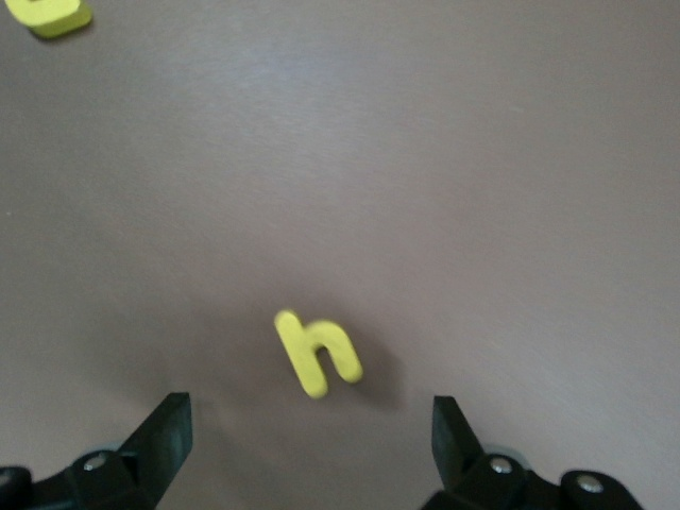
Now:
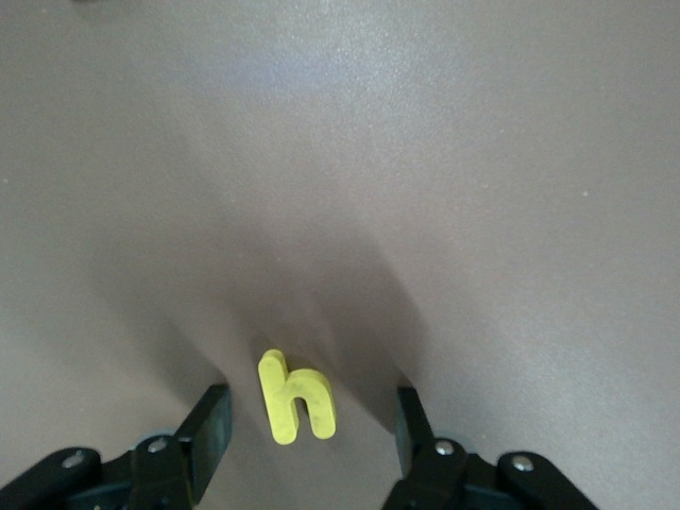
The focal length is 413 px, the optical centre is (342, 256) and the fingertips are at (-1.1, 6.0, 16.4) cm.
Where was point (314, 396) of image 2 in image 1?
[335, 341]
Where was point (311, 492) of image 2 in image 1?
[353, 446]
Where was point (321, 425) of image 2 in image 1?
[347, 367]
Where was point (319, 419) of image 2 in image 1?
[343, 362]
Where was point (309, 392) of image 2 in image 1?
[330, 339]
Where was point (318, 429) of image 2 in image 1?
[346, 374]
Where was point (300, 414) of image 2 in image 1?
[325, 364]
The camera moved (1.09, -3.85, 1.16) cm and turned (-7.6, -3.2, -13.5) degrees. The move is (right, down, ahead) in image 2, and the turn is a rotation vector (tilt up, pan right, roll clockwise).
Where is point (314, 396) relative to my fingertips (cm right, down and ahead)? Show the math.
Same point in image 1: (335, 341)
Lens distortion: small
Corrected for the turn = (335, 341) rotated by (7.6, 3.2, 13.5) degrees = (345, 284)
Shift in y = 284 − 396 = -112 px
Pixels from centre = 284 − 256 = 28 px
Depth = (focal length × move down − pixels from centre × move ahead) ÷ shift = (413 × (-3.85) − 28 × 1.16) ÷ (-112) = (-1590.05 − 32.48) ÷ (-112) = -1622.53 ÷ (-112) = 14.5 cm
Right of the camera = (x − centre x) × depth ÷ focal length = (314 − 342) × 14.5 ÷ 413 = -1.0 cm
Down from the camera = (y − centre y) × depth ÷ focal length = (396 − 256) × 14.5 ÷ 413 = 4.9 cm
From the fingertips = (right, down, depth) − fingertips = (-1.0, 4.9, 14.5) − (-1.1, 6.0, 16.4) = (0.1, -1.1, -1.9) cm
Would closing now pinch that exact spot? maybe
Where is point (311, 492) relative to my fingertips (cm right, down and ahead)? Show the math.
Same point in image 1: (353, 446)
Lens distortion: small
Corrected for the turn = (353, 446) rotated by (7.6, 3.2, 13.5) degrees = (339, 384)
Shift in y = 384 − 492 = -108 px
Pixels from centre = 384 − 256 = 128 px
Depth = (focal length × move down − pixels from centre × move ahead) ÷ shift = (413 × (-3.85) − 128 × 1.16) ÷ (-108) = (-1590.05 − 148.48) ÷ (-108) = -1738.53 ÷ (-108) = 16.1 cm
Right of the camera = (x − centre x) × depth ÷ focal length = (311 − 342) × 16.1 ÷ 413 = -1.2 cm
Down from the camera = (y − centre y) × depth ÷ focal length = (492 − 256) × 16.1 ÷ 413 = 9.2 cm
From the fingertips = (right, down, depth) − fingertips = (-1.2, 9.2, 16.1) − (-1.1, 6.0, 16.4) = (-0.1, 3.2, -0.3) cm
Would closing now pinch that exact spot? no
